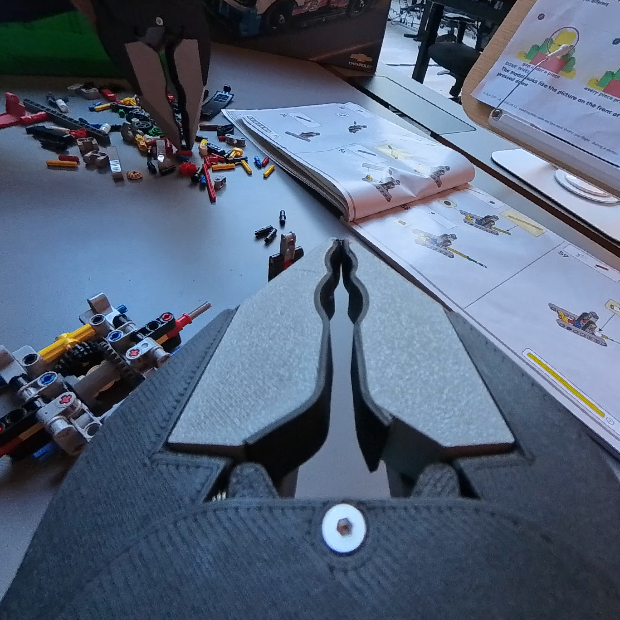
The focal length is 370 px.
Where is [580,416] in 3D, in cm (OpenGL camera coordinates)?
(17.0, -6.6, -22.0)

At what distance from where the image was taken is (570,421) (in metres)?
0.067

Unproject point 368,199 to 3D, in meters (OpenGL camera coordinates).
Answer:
(0.057, 0.105, -0.330)

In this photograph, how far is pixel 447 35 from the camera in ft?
9.845

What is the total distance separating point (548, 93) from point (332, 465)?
43.3 centimetres

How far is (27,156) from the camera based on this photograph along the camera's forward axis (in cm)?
34.9

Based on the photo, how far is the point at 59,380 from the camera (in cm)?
18.9

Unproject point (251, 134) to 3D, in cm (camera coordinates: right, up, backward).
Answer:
(-6.8, 21.4, -43.4)

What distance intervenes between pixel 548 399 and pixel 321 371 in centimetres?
4.6

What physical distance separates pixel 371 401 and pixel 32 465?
0.597 feet

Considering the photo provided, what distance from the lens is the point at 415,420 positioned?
0.069 meters

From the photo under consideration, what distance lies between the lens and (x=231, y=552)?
0.169 feet

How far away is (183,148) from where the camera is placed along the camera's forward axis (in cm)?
38.4

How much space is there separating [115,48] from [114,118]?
131 mm

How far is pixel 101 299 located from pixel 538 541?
22.8cm

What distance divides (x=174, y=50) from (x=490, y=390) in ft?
1.274

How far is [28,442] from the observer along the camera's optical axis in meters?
0.183

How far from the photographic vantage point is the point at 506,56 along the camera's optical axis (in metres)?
0.384
